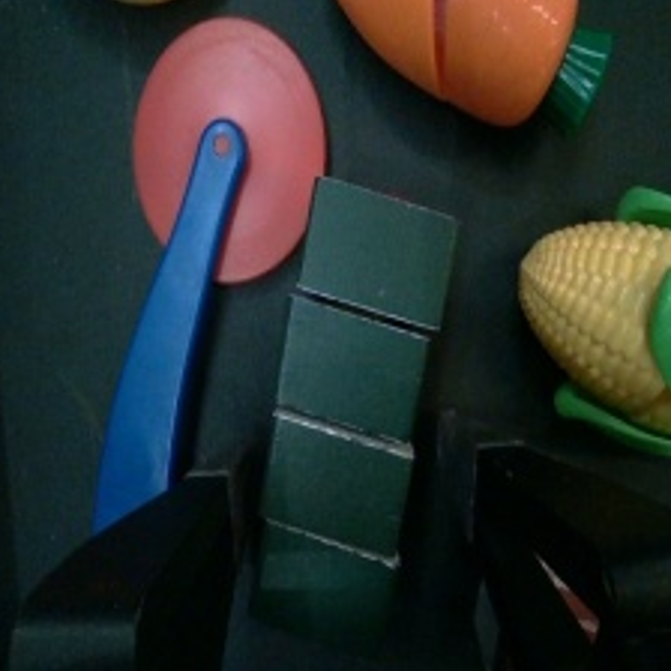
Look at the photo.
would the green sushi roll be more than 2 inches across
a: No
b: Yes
a

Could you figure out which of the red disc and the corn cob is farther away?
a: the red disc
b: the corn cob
a

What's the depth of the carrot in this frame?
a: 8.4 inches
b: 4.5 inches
b

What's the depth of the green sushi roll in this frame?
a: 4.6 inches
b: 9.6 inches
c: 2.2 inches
a

